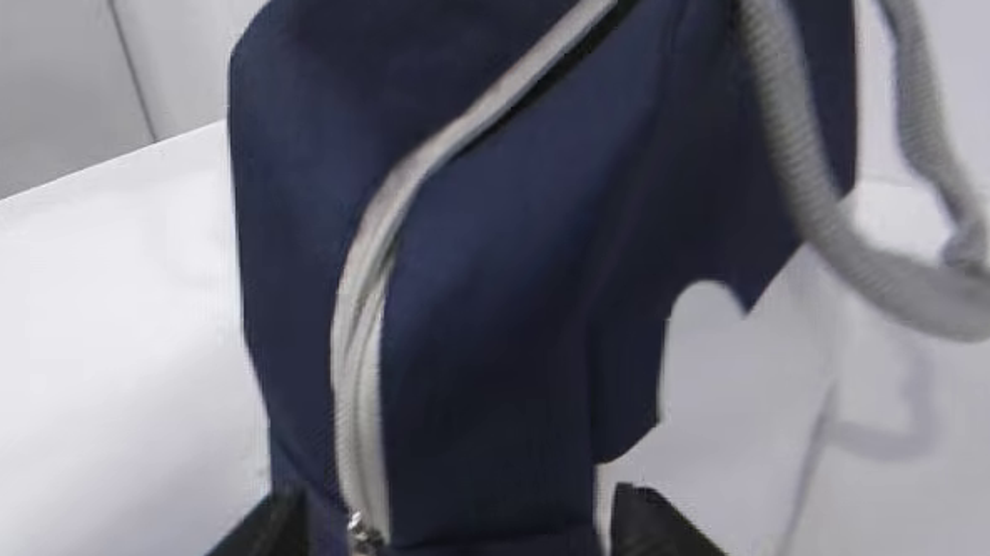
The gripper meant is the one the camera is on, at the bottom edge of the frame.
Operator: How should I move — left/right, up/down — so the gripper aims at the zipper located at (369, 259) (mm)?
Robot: 16 mm left, 25 mm up
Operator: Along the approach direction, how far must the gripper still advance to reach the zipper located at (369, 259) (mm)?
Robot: 63 mm
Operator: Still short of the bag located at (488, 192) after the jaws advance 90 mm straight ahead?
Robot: nope
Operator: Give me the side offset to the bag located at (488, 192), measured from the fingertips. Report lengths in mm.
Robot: 9 mm right
